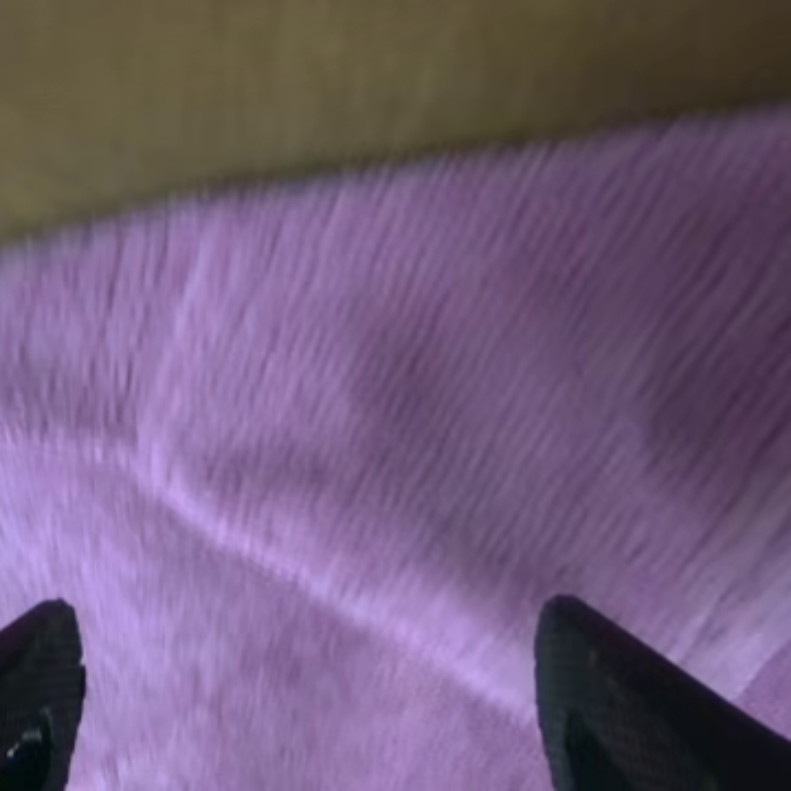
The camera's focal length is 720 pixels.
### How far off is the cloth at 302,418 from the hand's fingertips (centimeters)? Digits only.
6.5

